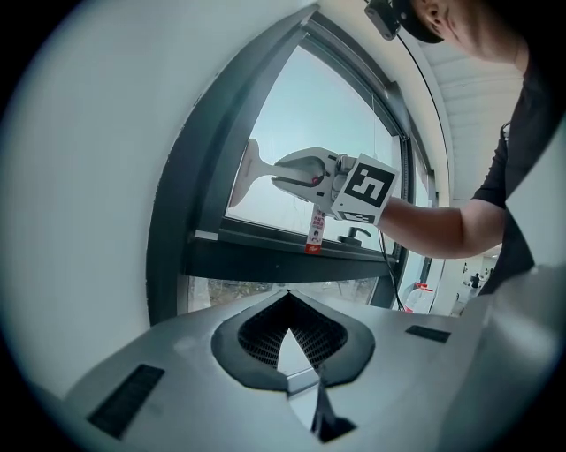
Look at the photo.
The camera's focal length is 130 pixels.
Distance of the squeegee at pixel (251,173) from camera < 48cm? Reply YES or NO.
YES.

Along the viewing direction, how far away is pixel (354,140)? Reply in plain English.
It's roughly 44.5cm from the lens.

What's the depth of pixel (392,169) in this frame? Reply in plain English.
Estimated at 13.7cm.

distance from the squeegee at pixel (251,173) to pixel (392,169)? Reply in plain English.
Estimated: 22.3cm.

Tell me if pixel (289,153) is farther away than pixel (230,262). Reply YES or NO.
YES.

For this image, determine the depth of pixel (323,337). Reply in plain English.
About 6.7cm from the camera.

